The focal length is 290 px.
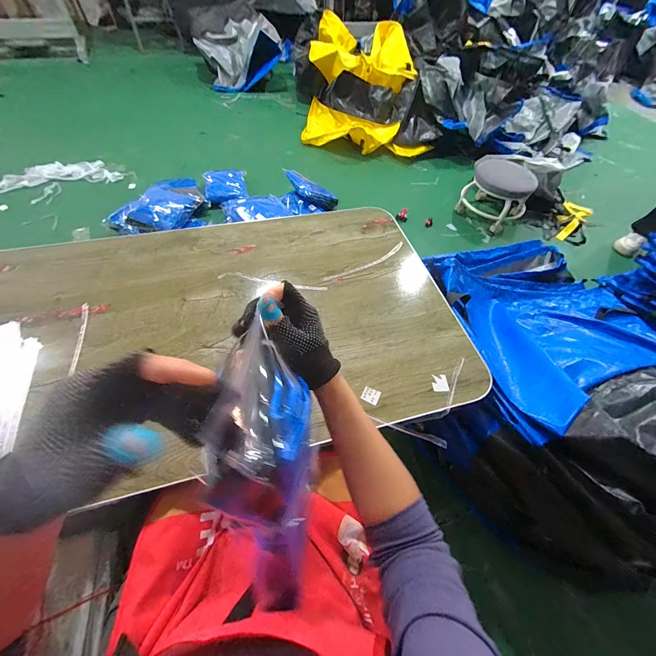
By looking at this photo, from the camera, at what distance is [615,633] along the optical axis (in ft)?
2.07

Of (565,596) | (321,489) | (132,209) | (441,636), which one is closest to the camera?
(441,636)

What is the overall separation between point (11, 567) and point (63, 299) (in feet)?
1.79

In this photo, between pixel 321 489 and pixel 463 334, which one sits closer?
pixel 321 489

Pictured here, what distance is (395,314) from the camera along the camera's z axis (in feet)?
2.07

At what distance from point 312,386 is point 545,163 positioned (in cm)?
193.8

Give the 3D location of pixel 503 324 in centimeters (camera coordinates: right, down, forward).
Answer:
(44.3, -0.8, 73.9)

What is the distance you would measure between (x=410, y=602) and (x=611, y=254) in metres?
1.96

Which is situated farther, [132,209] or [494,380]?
[132,209]

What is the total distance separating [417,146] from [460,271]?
163.9cm

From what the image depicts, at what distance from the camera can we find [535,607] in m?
0.70

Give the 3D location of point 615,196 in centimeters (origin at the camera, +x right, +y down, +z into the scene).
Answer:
(172.0, -79.0, 175.4)

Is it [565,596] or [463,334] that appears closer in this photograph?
[463,334]

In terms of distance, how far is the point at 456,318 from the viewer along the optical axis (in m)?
0.63

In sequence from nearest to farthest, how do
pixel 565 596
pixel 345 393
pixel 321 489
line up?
pixel 345 393, pixel 321 489, pixel 565 596

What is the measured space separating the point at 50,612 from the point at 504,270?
4.985 ft

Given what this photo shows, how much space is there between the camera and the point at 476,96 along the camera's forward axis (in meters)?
1.83

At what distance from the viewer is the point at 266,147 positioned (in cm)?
184.0

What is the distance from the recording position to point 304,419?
0.27 m

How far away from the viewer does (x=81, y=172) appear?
153.9cm

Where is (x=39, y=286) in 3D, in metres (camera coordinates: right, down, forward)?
(-0.601, -0.087, 0.609)

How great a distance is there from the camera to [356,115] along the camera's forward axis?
2.02m

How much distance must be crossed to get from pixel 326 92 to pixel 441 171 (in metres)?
0.99
